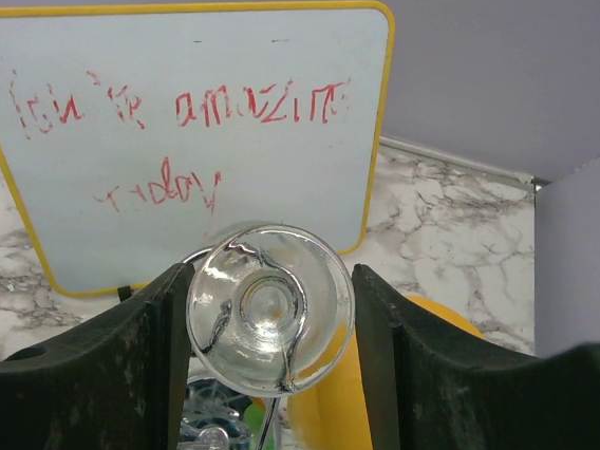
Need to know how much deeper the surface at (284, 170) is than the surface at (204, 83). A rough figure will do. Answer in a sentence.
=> The distance from the camera to the surface at (284, 170) minus the distance to the surface at (204, 83) comes out to 7cm.
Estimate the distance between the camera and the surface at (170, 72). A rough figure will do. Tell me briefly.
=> The depth of the surface at (170, 72) is 34cm.
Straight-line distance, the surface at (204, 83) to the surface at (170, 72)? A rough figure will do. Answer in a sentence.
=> Measured in 3D, the distance from the surface at (204, 83) to the surface at (170, 72) is 3cm.
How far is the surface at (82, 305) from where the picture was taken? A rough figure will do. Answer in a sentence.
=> The distance from the camera to the surface at (82, 305) comes out to 46cm.
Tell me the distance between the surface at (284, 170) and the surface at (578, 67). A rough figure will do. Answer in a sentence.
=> The direct distance between the surface at (284, 170) and the surface at (578, 67) works out to 33cm.
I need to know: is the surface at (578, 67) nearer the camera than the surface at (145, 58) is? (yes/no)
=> No.
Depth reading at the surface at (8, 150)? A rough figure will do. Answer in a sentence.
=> The surface at (8, 150) has a depth from the camera of 33cm.
